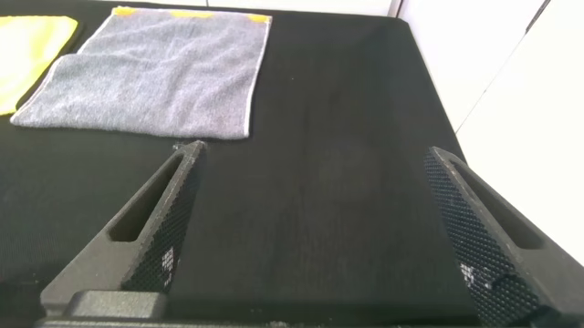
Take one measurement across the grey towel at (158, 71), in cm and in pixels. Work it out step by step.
Physical size ≈ 32.6 cm
Opposite edges: (54, 64), (255, 78)
Apparent size = √((255 - 54)² + (78 - 64)²) = 201 px
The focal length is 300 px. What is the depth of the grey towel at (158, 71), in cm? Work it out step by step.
Depth = focal length × physical size / apparent size = 300 × 32.6 / 201 = 48.7 cm
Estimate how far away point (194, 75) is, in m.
0.482
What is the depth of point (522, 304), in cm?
7.2
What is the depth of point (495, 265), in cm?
8.1
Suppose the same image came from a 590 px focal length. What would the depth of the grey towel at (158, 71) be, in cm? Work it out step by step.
Depth = focal length × physical size / apparent size = 590 × 32.6 / 201 = 95.7 cm
